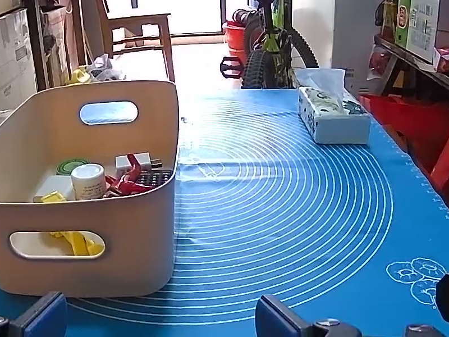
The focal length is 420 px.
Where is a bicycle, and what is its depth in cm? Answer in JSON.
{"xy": [267, 31], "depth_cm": 117.2}
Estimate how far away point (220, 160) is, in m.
0.582
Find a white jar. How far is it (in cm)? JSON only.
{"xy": [87, 181], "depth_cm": 44.0}
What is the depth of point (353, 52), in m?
1.499
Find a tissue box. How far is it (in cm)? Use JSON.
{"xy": [333, 113], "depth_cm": 58.1}
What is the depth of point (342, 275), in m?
0.374
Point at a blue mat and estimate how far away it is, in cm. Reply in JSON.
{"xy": [275, 216], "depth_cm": 46.3}
